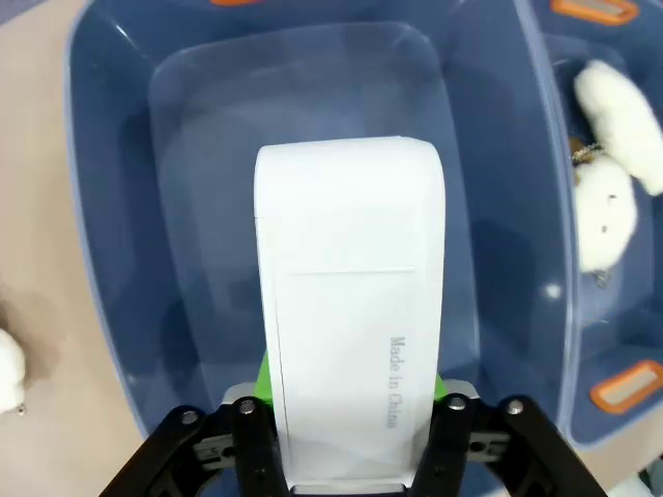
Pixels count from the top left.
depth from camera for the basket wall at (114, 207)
Roughly 144 mm.
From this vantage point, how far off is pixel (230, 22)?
I'd estimate 172 mm.
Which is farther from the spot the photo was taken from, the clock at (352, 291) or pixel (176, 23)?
pixel (176, 23)
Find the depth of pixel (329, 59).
Around 201 mm.
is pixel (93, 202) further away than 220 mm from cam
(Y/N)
N.
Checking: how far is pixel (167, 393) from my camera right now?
I'd say 162 mm.
